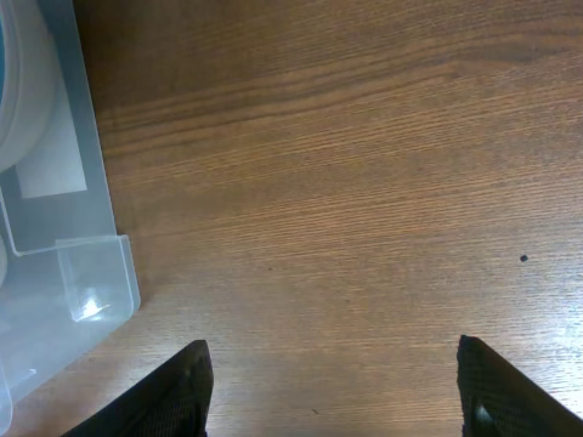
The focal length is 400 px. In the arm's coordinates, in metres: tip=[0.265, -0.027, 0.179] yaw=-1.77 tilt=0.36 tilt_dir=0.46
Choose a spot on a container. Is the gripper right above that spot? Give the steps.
Container: pixel (52, 266)
Going straight down, the gripper lands at: (387, 228)
Offset right in the image ≈ -0.259 m
Offset up in the image ≈ -0.037 m
Image right, in the arm's axes = (cos(yaw), sin(yaw)) = (cos(-1.77), sin(-1.77)) = (-0.198, -0.980)
Image up, in the arm's axes = (-sin(yaw), cos(yaw)) = (0.980, -0.198)
Move = offset right · image right + offset up · image up = -0.259 · (-0.198, -0.980) + (-0.037) · (0.980, -0.198) = (0.015, 0.261) m
New position = tip + move = (0.265, -0.027) + (0.015, 0.261) = (0.280, 0.234) m
Distance to move = √(0.015² + 0.261²) = 0.261 m
Lined up (within 0.02 m)? 0.261 ≥ 0.02, so no
